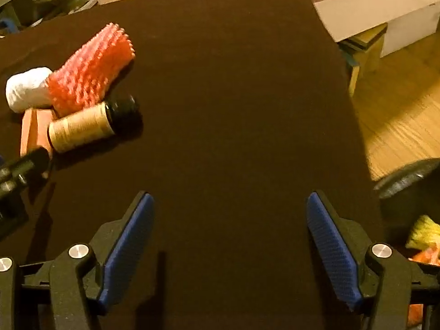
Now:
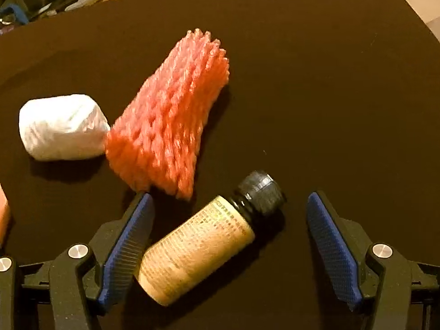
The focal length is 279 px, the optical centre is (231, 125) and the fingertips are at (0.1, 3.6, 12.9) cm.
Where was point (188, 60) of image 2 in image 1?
[100, 42]
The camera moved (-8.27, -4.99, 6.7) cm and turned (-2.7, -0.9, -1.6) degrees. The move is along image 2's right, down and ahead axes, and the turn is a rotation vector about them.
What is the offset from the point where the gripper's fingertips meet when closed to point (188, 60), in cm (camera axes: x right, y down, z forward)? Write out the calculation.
In image 1: (100, 42)
Lens distortion: too large to triangulate
Depth by eye: about 13.9 cm
Right of the camera = (x - centre x) * depth / focal length = (188 - 231) * 13.9 / 279 = -2.1 cm
Down from the camera = (y - centre y) * depth / focal length = (60 - 125) * 13.9 / 279 = -3.2 cm
From the fingertips = (right, down, depth) - fingertips = (-2.1, -3.2, 13.9) - (0.1, 3.6, 12.9) = (-2.2, -6.8, 1.0) cm
Between the fingers? no
